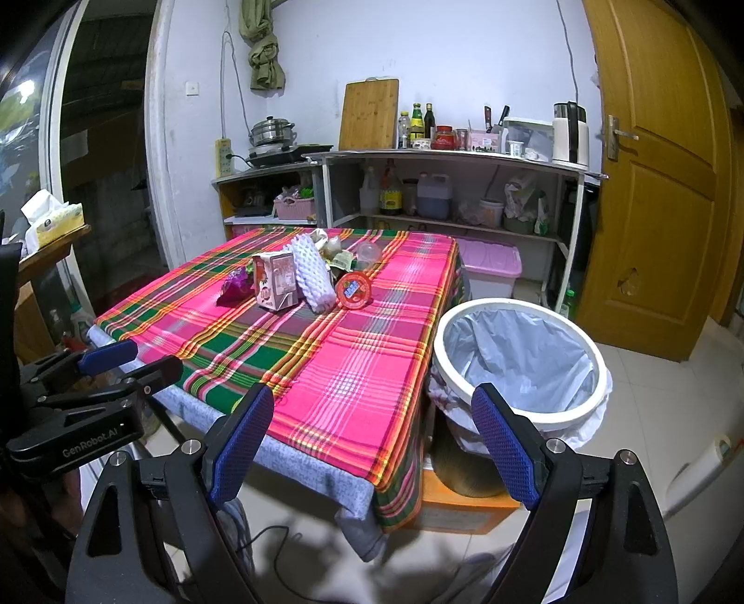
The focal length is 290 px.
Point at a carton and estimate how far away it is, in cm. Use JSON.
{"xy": [275, 280], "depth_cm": 34.2}
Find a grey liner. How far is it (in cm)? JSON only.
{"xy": [521, 363], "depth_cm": 42.2}
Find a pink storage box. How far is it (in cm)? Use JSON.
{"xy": [493, 270], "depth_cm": 93.2}
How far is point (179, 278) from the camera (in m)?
0.51
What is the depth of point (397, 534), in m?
0.50
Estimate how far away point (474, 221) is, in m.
1.20
